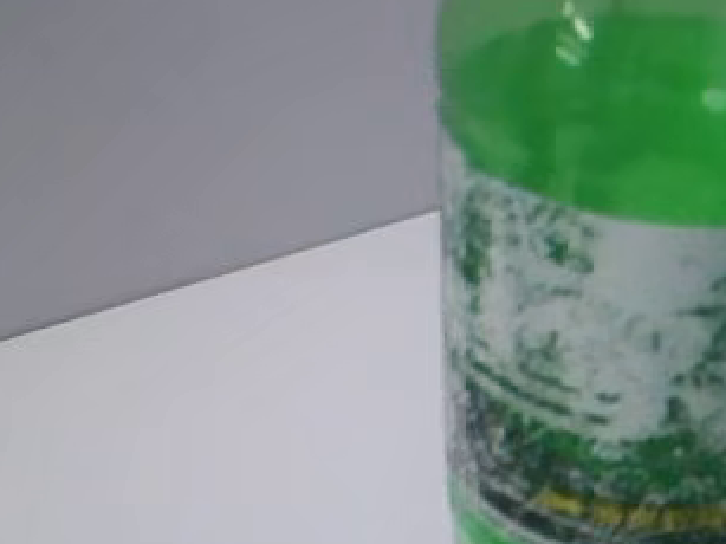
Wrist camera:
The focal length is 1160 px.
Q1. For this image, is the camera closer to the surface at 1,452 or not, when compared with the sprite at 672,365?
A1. no

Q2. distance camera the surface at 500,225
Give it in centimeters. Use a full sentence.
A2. The surface at 500,225 sits 13.9 centimeters from the camera.

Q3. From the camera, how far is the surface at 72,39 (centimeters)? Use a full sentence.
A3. The surface at 72,39 sits 31.8 centimeters from the camera.

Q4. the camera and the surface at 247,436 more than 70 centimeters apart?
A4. no

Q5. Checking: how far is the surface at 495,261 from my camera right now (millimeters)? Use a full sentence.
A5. The depth of the surface at 495,261 is 142 millimeters.

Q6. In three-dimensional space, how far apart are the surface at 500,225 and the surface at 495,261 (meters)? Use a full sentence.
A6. In the real scene, the surface at 500,225 and the surface at 495,261 are separated by 0.005 meters, point to point.

